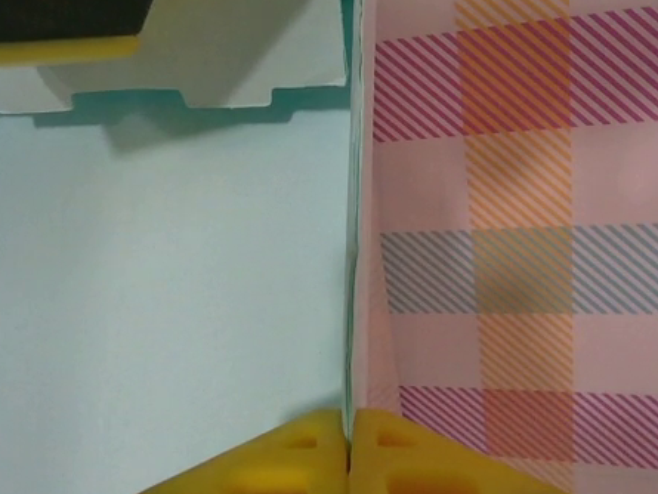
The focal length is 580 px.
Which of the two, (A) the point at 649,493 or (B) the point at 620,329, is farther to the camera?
(A) the point at 649,493

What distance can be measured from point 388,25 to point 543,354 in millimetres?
342

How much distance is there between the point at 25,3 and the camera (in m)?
0.076

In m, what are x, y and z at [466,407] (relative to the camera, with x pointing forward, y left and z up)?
(0.615, -0.145, -0.168)

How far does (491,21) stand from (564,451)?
17.16 inches

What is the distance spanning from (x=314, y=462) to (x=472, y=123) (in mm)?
460

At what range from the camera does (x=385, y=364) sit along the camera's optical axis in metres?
0.547

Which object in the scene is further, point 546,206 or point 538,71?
point 546,206

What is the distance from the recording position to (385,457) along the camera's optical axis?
0.247 feet

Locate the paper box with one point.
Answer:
(153, 309)

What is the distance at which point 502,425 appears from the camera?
2.007 ft

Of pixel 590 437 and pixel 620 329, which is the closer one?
pixel 620 329

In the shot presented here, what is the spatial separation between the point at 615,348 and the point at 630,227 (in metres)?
0.123

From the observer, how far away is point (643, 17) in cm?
43.0

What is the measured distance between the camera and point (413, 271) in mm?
567

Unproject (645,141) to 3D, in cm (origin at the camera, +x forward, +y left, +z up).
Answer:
(46.4, -25.8, 8.6)

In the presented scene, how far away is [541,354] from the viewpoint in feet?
1.858

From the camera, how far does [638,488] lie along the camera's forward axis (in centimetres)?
60.0
